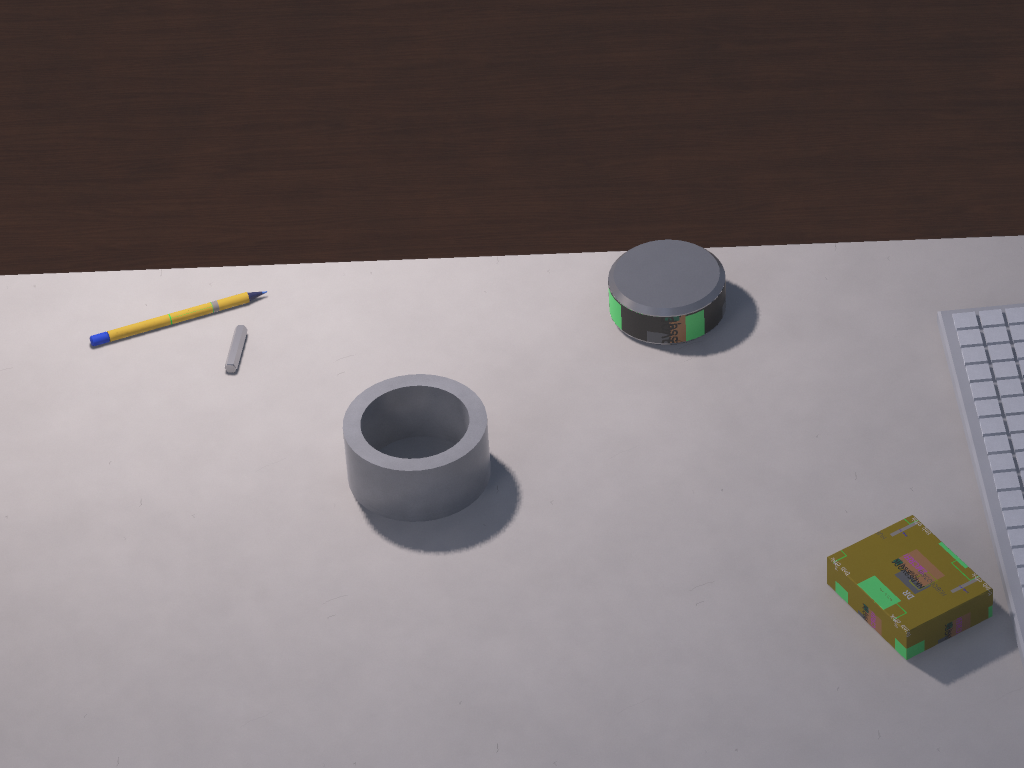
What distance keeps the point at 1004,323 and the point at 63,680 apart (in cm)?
72.5

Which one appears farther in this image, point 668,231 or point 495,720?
point 668,231

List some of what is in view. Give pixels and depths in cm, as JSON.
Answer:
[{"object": "pen", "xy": [174, 318], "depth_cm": 324.5}, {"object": "can", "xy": [667, 292], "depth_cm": 319.6}]

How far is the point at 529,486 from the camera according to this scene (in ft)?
10.173

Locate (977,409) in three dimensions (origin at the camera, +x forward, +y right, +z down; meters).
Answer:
(3.113, 0.326, 0.018)

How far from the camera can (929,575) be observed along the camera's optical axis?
2976 millimetres

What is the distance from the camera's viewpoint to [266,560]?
305.8 centimetres

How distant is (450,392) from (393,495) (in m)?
0.090

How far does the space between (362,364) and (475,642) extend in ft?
0.985

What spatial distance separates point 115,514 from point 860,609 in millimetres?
527

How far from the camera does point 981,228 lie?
4465 millimetres

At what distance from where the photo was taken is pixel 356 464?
10.078 ft

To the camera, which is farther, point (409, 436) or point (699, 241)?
point (699, 241)

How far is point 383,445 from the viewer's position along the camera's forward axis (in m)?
3.138

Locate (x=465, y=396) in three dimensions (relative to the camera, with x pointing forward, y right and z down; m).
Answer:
(3.102, -0.032, 0.009)

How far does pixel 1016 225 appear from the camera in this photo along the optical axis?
446.6cm

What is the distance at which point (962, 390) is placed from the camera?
313.3 cm

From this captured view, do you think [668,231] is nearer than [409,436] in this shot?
No
